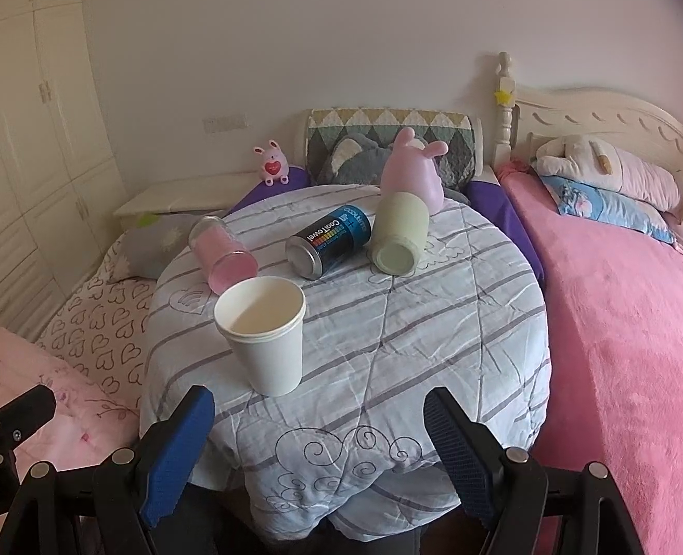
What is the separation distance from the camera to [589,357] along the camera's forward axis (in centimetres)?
45.5

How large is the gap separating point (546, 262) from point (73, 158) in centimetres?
230.0

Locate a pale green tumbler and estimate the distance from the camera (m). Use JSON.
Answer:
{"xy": [400, 236], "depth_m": 0.375}

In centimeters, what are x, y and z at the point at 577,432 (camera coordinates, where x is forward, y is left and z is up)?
(39.9, -42.2, -25.3)

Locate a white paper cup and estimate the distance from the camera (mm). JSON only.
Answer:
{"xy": [266, 332], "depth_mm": 218}

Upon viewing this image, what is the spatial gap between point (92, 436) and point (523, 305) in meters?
0.817

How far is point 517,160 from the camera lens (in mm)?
1160

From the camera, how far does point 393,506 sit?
287 millimetres

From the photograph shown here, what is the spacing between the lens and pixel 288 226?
0.530m

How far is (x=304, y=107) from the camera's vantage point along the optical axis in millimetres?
1306

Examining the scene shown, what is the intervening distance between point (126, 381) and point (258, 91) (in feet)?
4.328

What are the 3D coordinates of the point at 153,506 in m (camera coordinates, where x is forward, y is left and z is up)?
(0.053, 0.045, -0.055)

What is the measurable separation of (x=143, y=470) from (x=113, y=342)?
1129 millimetres

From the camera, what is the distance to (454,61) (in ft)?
3.376

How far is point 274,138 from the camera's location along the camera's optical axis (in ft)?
4.684

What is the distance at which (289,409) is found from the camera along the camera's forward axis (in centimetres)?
26.2

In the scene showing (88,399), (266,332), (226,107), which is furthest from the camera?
(226,107)

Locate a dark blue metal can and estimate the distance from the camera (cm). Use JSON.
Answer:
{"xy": [328, 241], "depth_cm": 39.2}

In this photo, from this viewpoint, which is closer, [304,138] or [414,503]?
[414,503]

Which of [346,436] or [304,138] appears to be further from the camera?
[304,138]

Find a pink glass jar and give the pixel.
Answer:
[222,256]
